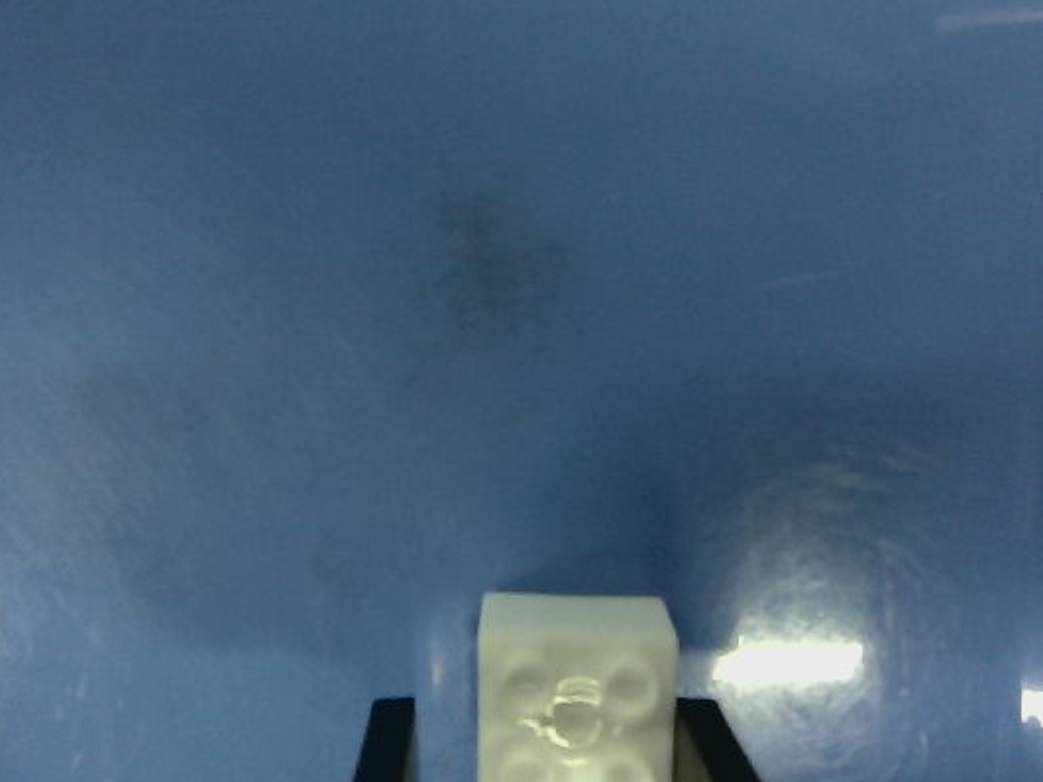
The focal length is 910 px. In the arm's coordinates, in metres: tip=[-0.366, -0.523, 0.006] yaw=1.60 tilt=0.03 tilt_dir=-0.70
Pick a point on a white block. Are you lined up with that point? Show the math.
White block: at (572, 729)
Spot straight below the gripper: (553, 742)
Gap right in the picture ≈ 0.002 m
Gap up in the picture ≈ 0.010 m
Picture right, in the arm's axes = (cos(yaw), sin(yaw)) = (cos(1.60), sin(1.60)) = (-0.029, 1.000)
Picture up, in the arm's axes = (-sin(yaw), cos(yaw)) = (-1.000, -0.029)
Move = gap right × picture right + gap up × picture up = 0.002 × (-0.029, 1.000) + 0.010 × (-1.000, -0.029) = (-0.010, 0.002) m
Target = tip + move = (-0.366, -0.523) + (-0.010, 0.002) = (-0.376, -0.521) m
Length of the move = √((-0.010)² + 0.002²) = 0.010 m
Lined up (within 0.02 m)? 0.010 < 0.02, so yes
